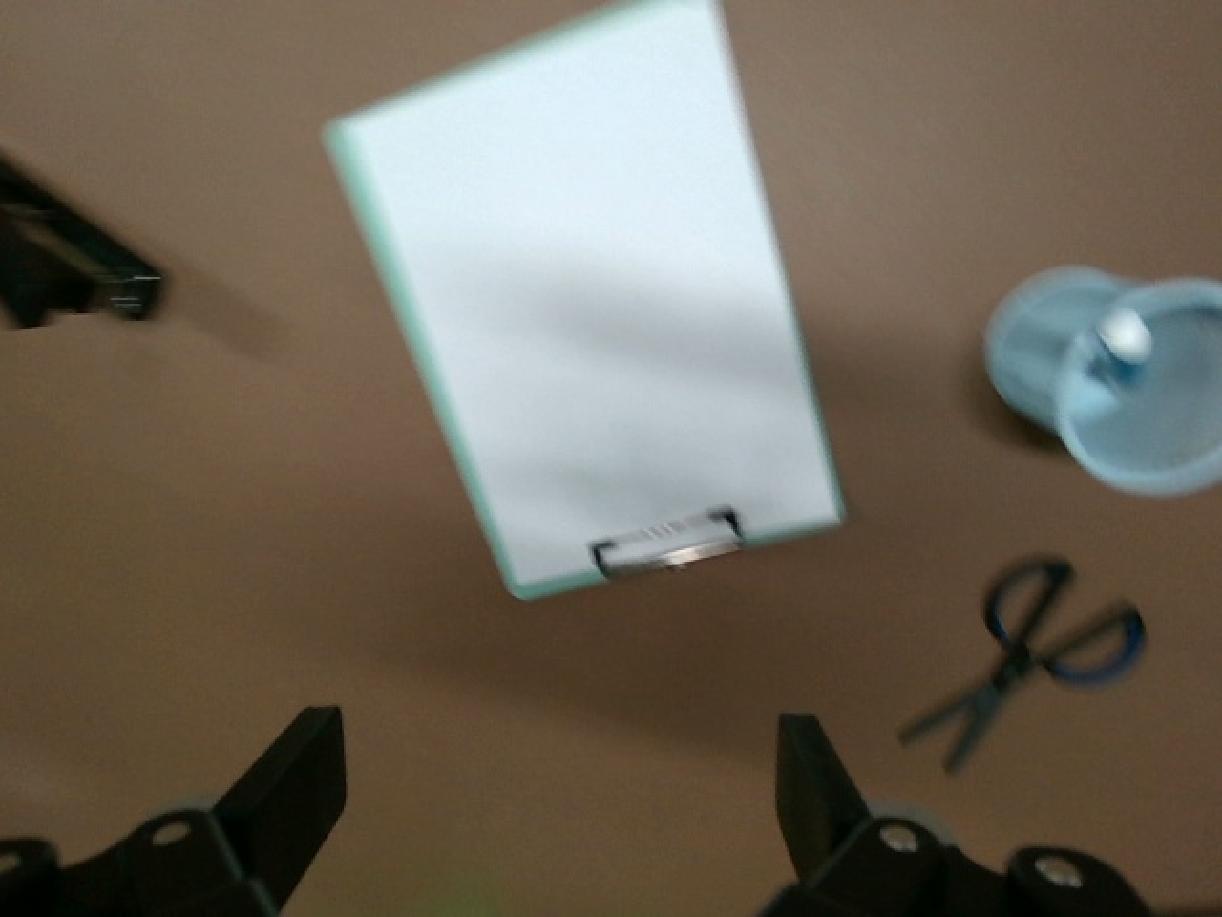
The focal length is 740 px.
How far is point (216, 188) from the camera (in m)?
0.437
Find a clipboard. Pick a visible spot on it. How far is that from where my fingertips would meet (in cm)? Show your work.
Where the fingertips would meet: at (566, 731), depth ≈ 16.4 cm
Clipboard: at (558, 199), depth ≈ 41.5 cm
Forward = object depth - fingertip depth = 41.5 - 16.4 = 25.1 cm
Right of the fingertips ≈ -2.1 cm
Down from the fingertips ≈ -20.7 cm
Total distance = √(forward² + right² + down²) = √(25.1² + (-2.1)² + (-20.7)²) = 32.6 cm
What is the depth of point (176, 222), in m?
0.447
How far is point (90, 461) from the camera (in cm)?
50.5
